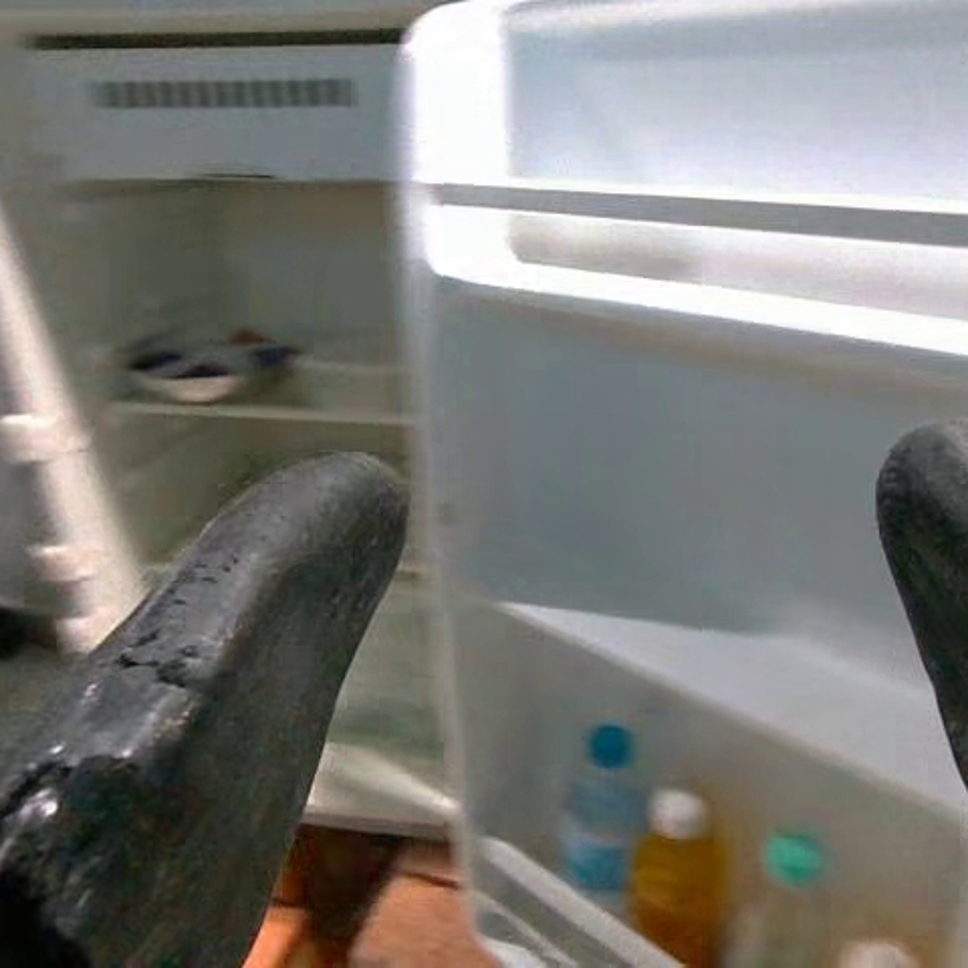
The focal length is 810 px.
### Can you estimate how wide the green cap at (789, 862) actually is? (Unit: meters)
0.033 meters

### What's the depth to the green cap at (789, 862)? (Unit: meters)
0.478 meters

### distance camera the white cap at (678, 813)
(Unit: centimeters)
52.0 centimeters

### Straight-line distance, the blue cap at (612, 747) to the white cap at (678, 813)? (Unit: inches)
2.5 inches

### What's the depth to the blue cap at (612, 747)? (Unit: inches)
21.9 inches

